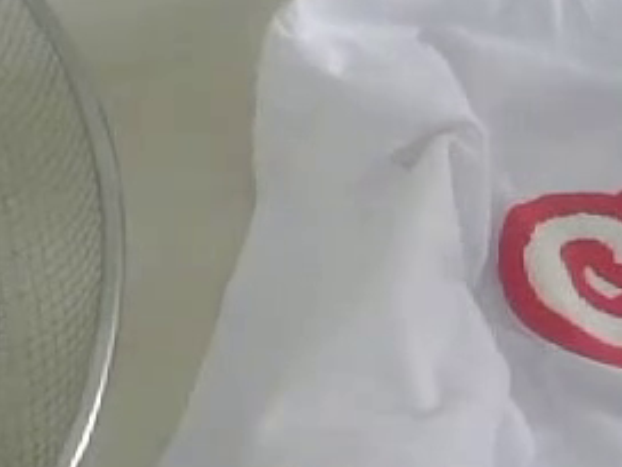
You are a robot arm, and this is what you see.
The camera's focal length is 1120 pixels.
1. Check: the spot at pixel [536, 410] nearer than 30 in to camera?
yes
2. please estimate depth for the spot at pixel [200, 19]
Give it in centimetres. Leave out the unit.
50.8
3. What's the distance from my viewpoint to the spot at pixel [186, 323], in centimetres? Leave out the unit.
40.7
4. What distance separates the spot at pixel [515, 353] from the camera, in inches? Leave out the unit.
15.4
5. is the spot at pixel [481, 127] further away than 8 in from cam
yes
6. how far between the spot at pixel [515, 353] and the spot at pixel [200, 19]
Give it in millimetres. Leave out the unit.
216
